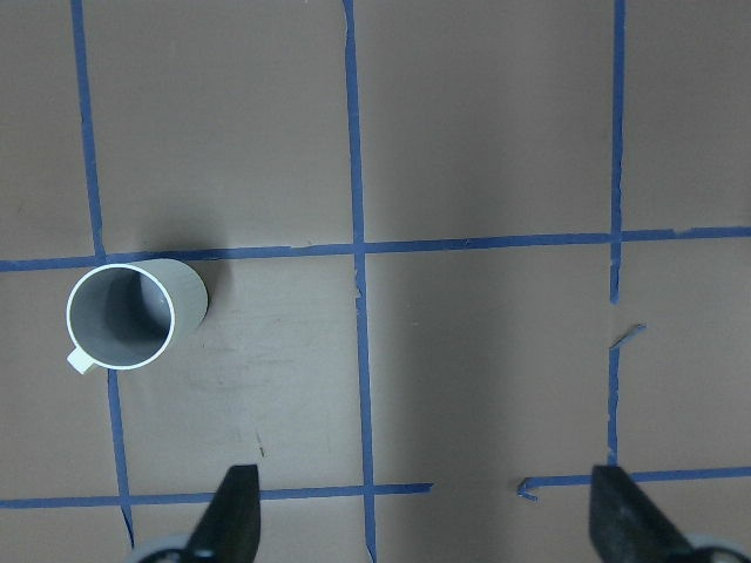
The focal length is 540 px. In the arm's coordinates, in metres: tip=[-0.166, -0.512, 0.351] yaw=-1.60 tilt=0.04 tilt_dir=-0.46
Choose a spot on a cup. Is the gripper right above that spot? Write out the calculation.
Cup: pixel (129, 311)
Spot straight below the gripper: (388, 316)
Gap right in the image ≈ -0.242 m
Gap up in the image ≈ 0.011 m
Image right, in the arm's axes = (cos(yaw), sin(yaw)) = (cos(-1.60), sin(-1.60)) = (-0.029, -1.000)
Image up, in the arm's axes = (-sin(yaw), cos(yaw)) = (1.000, -0.029)
Move = gap right × image right + gap up × image up = -0.242 × (-0.029, -1.000) + 0.011 × (1.000, -0.029) = (0.018, 0.242) m
Goal = tip + move = (-0.166, -0.512) + (0.018, 0.242) = (-0.148, -0.270) m
Distance to move = √(0.018² + 0.242²) = 0.243 m
Lined up (within 0.02 m)? 0.243 ≥ 0.02, so no
